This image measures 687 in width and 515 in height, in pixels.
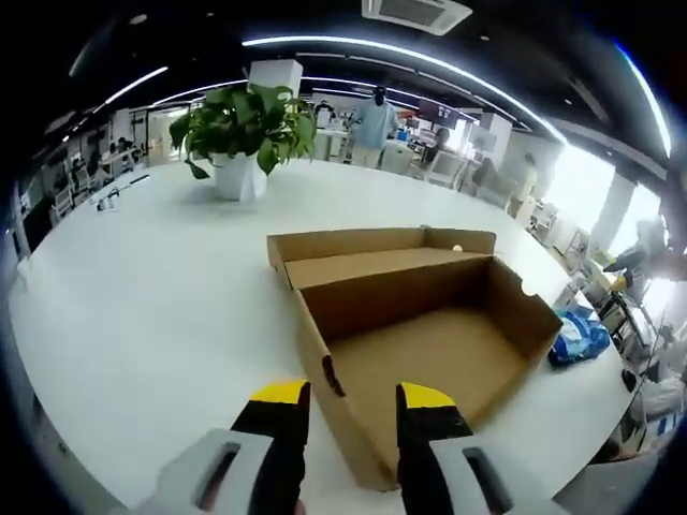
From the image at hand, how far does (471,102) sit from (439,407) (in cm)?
636.8

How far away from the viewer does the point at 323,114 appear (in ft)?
13.264

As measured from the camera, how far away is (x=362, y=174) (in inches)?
32.93

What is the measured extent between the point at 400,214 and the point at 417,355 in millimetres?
423

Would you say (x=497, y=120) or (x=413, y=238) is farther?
(x=497, y=120)

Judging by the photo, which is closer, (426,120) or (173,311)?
(173,311)

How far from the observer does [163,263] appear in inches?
10.90

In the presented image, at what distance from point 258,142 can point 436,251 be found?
0.408m

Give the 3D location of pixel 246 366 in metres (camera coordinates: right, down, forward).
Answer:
(-0.109, 0.088, 0.199)

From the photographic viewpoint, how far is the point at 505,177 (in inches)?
83.01

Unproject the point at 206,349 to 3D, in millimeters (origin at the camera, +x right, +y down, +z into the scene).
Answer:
(-160, 75, 199)

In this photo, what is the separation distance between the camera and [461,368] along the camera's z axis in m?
0.236

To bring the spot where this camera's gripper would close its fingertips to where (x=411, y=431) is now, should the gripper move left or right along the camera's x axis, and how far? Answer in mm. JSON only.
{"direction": "right", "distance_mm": 23}

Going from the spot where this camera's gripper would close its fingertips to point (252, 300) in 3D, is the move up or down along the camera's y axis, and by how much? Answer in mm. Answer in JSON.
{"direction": "up", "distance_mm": 24}

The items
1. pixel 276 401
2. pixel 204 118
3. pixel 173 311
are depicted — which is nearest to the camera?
pixel 276 401

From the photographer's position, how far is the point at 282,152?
415 millimetres

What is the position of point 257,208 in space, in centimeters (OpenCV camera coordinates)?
(-22.0, -16.2, 46.3)

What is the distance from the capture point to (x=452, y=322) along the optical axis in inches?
11.60

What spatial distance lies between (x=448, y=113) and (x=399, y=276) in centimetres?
329.0

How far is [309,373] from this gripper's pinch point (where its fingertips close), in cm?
8.2

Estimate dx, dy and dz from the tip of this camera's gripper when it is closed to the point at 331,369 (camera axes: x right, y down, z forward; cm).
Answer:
(-1.2, 0.6, 1.1)

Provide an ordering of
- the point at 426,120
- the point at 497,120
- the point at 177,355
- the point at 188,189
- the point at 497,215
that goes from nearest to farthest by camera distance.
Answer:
the point at 177,355, the point at 188,189, the point at 497,215, the point at 426,120, the point at 497,120

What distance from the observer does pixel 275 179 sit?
637 millimetres

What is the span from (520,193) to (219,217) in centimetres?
352.1

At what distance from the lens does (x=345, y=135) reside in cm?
254.0

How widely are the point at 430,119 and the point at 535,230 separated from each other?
105.58 inches

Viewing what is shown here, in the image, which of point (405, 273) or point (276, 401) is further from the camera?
point (405, 273)
